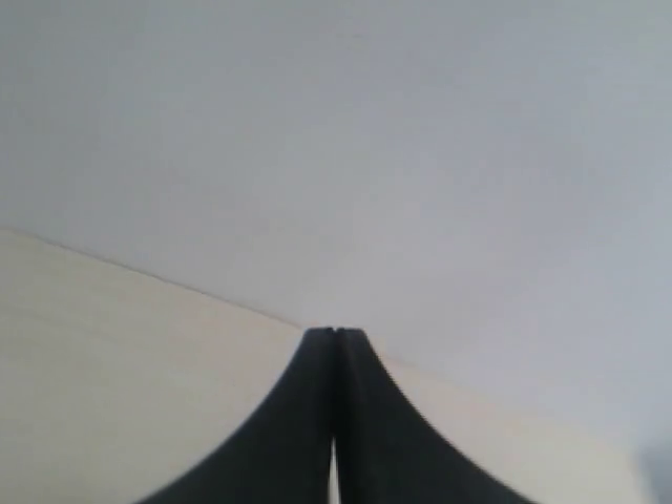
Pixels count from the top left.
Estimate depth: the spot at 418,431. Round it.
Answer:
8 cm.
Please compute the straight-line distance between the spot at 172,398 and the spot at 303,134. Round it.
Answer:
30 cm.
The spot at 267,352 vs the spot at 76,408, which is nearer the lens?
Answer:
The spot at 76,408.
